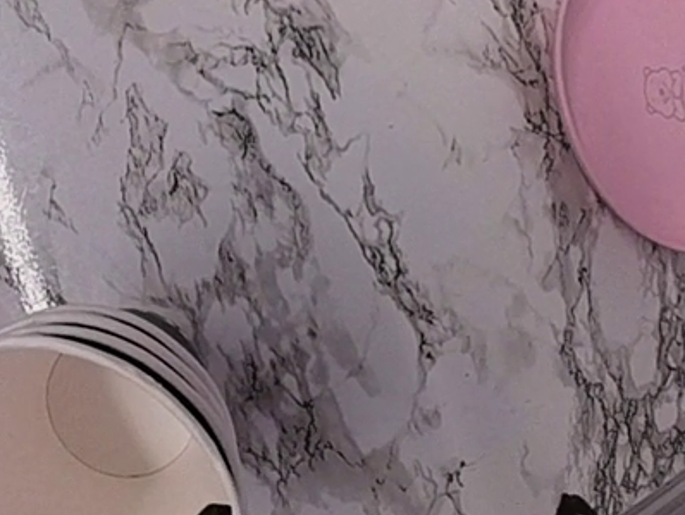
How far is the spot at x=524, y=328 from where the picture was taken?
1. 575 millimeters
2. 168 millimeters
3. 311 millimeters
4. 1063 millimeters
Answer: 3. 311 millimeters
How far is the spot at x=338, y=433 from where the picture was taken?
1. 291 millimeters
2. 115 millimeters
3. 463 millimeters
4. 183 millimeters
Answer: 1. 291 millimeters
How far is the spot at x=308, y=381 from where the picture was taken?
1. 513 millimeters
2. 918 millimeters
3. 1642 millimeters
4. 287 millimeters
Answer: 4. 287 millimeters
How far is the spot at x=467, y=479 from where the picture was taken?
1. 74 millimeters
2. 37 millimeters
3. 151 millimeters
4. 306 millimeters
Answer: 4. 306 millimeters
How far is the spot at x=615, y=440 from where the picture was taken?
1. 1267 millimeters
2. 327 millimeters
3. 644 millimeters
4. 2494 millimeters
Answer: 2. 327 millimeters
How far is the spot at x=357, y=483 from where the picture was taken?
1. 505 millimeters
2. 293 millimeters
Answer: 2. 293 millimeters
